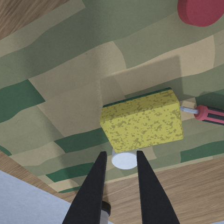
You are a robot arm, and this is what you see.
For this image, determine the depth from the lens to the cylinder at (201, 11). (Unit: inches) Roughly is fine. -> Approximately 5 inches
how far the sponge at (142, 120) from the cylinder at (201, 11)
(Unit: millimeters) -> Approximately 127 millimeters
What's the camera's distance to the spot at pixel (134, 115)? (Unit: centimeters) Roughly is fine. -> Approximately 18 centimeters
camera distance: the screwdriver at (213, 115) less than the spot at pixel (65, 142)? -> Yep
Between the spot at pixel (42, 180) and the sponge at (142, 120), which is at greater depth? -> The spot at pixel (42, 180)
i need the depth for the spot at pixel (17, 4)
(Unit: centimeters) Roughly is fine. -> Approximately 16 centimeters
